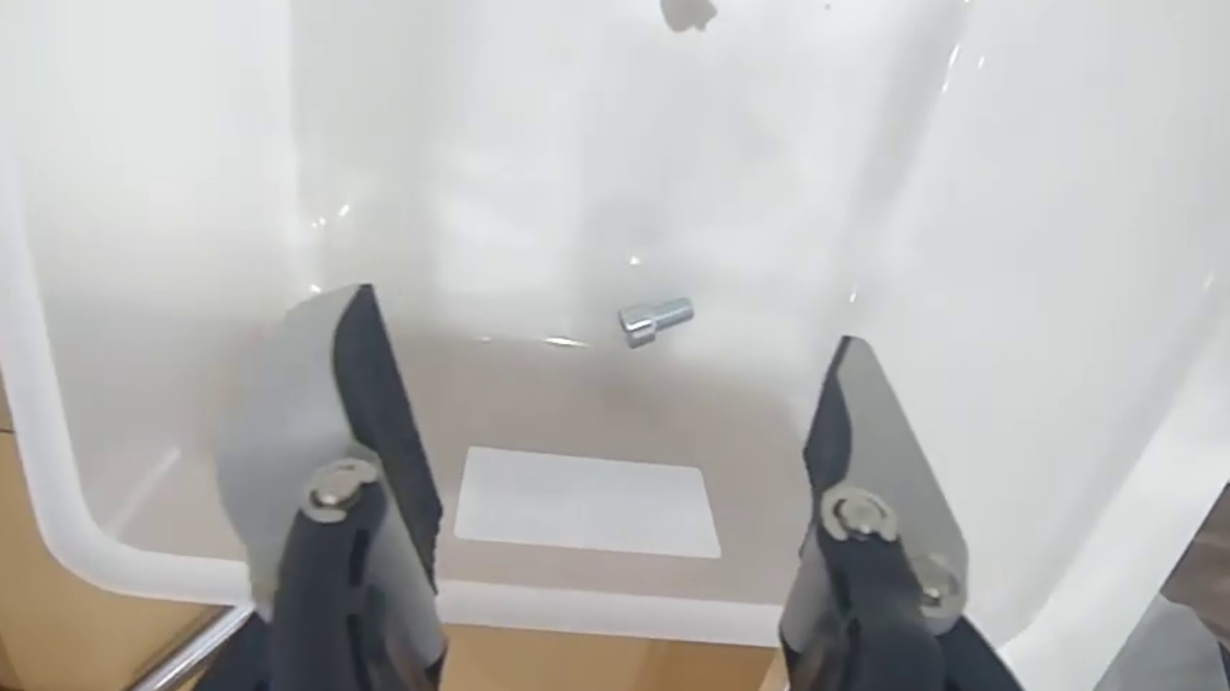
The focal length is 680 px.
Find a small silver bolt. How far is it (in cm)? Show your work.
Pixel: (657, 322)
Edges: (623, 331), (692, 305)
Size in pixels = sqrt((692 - 623)**2 + (331 - 305)**2) = 74 px
Real size ~ 2.3 cm
Distance = focal length * real size / size in pixels = 680 * 2.3 / 74 = 21.1 cm
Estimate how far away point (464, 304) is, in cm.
20.6
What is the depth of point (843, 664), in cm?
7.4
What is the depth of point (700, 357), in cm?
22.0
